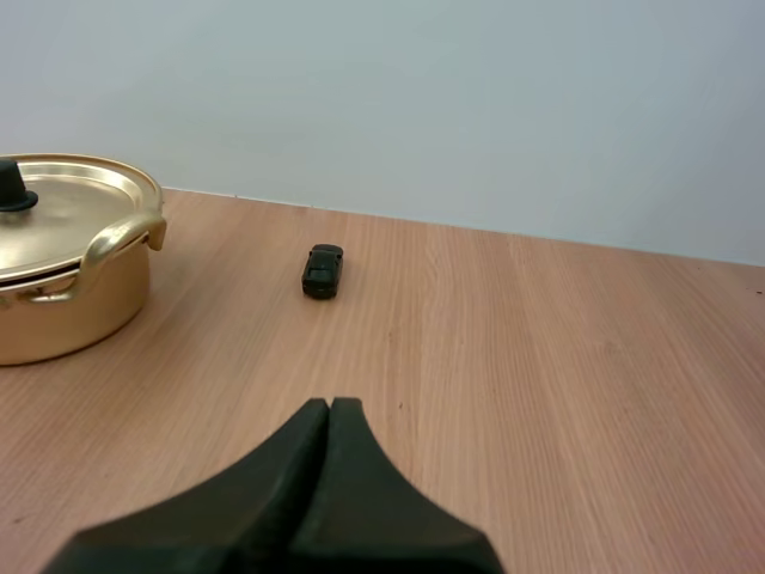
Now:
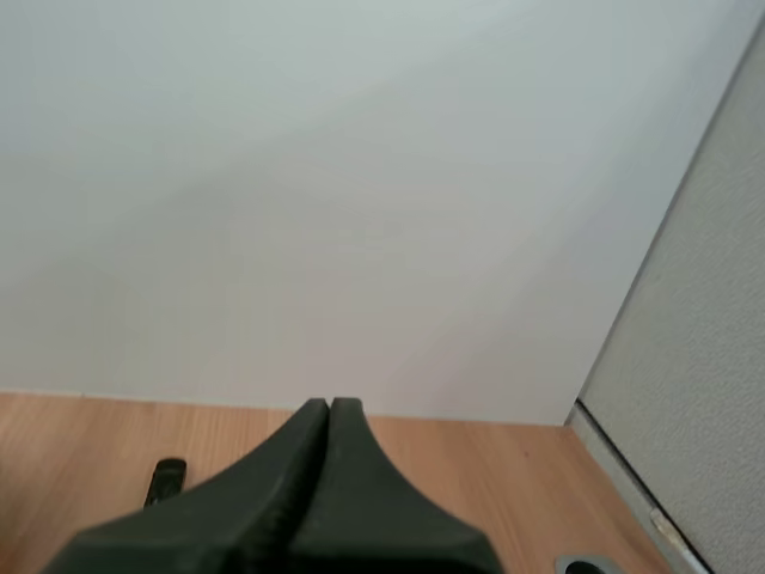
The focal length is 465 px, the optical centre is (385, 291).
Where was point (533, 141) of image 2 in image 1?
out of view
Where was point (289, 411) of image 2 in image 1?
[451, 227]
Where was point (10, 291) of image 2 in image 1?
[165, 61]
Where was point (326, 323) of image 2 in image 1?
[504, 103]
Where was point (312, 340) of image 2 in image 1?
[485, 128]
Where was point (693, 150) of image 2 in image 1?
out of view
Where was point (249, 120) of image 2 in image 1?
out of view
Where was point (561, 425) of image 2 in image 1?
out of view
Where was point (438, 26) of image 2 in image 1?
out of view
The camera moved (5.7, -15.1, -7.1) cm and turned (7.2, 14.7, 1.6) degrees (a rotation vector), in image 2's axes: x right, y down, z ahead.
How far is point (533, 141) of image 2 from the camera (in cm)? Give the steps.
In image 1: out of view, so can't triangulate
Estimated depth: about 45.6 cm
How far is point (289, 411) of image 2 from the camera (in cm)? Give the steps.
In image 1: (451, 227)
Lens distortion: small
With the camera's turn undone = (451, 227) rotated by (-7.2, -14.7, -1.6) degrees = (330, 286)
Parallax in y = 286 - 411 = -125 px
Pixels from centre = 286 - 291 = -5 px
Depth = (focal length * move down - pixels from centre * move ahead) / parallax = (465 * (-15.1) - (-5) * (-7.1)) / (-125) = (-7021.5 - 35.5) / (-125) = -7057 / (-125) = 56.5 cm
